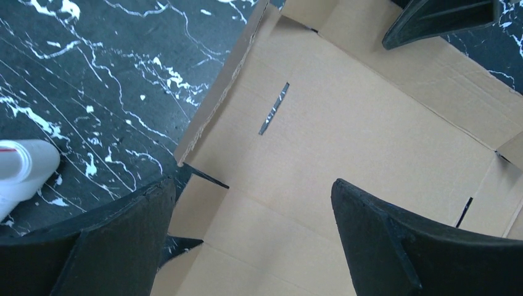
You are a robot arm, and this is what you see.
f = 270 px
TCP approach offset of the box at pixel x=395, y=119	13.1 centimetres
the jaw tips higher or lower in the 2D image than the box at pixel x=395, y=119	lower
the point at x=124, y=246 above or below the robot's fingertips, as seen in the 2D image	below
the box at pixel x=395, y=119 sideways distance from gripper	15.5 centimetres to the right
